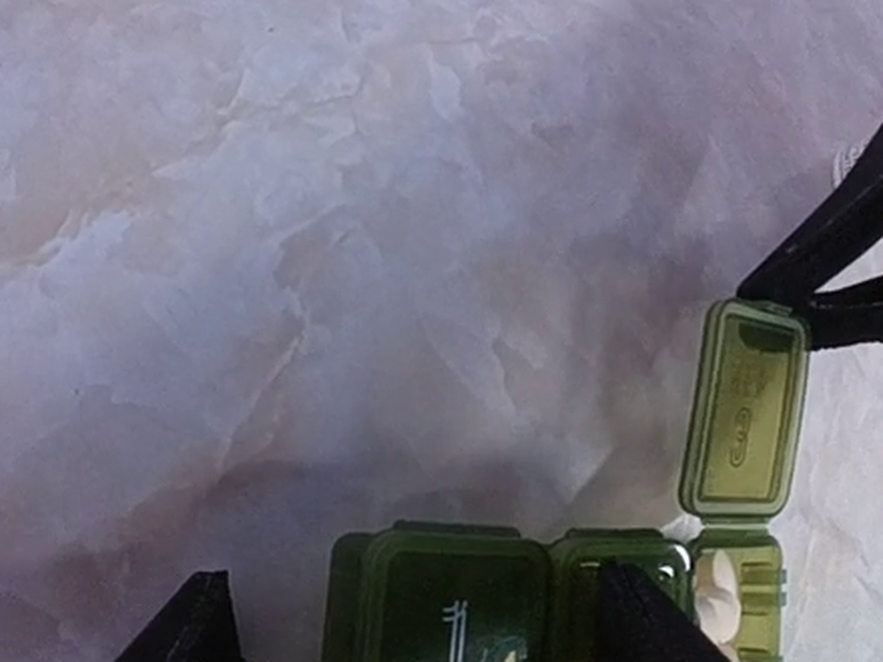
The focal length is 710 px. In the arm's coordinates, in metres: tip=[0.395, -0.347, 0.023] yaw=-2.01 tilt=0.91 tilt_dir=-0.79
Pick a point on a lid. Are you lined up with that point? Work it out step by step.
Lid: at (749, 402)
Going straight down, the gripper lands at: (414, 602)
Error right in the picture ≈ 0.067 m
Error up in the picture ≈ 0.029 m
Picture right, in the arm's axes = (cos(yaw), sin(yaw)) = (cos(-2.01), sin(-2.01)) = (-0.425, -0.905)
Picture up, in the arm's axes = (-sin(yaw), cos(yaw)) = (0.905, -0.425)
Move = error right * picture right + error up * picture up = 0.067 * (-0.425, -0.905) + 0.029 * (0.905, -0.425) = (-0.002, -0.073) m
Target = tip + move = (0.395, -0.347) + (-0.002, -0.073) = (0.393, -0.420) m
Distance to move = sqrt((-0.002)^2 + (-0.073)^2) = 0.073 m
Lined up (within 0.02 m)? 0.073 >= 0.02, so no
